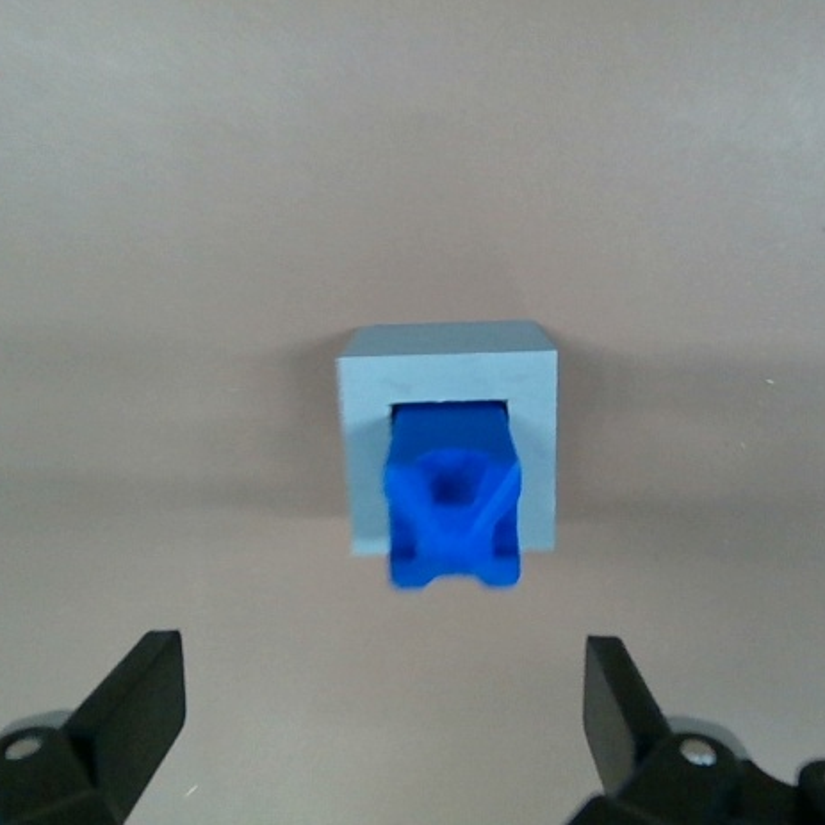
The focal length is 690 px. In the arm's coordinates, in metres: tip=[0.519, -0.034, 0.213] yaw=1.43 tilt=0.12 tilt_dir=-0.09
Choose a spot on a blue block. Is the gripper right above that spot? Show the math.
Blue block: at (453, 473)
Spot straight below the gripper: (408, 504)
Offset right in the picture ~ 0.015 m
Offset up in the picture ~ 0.006 m
Picture right, in the arm's axes = (cos(yaw), sin(yaw)) = (cos(1.43), sin(1.43)) = (0.140, 0.990)
Picture up, in the arm's axes = (-sin(yaw), cos(yaw)) = (-0.990, 0.140)
Move = offset right * picture right + offset up * picture up = 0.015 * (0.140, 0.990) + 0.006 * (-0.990, 0.140) = (-0.004, 0.016) m
Goal = tip + move = (0.519, -0.034) + (-0.004, 0.016) = (0.515, -0.018) m
Distance to move = sqrt((-0.004)**2 + 0.016**2) = 0.016 m
Lined up (within 0.02 m)? 0.016 < 0.02, so yes
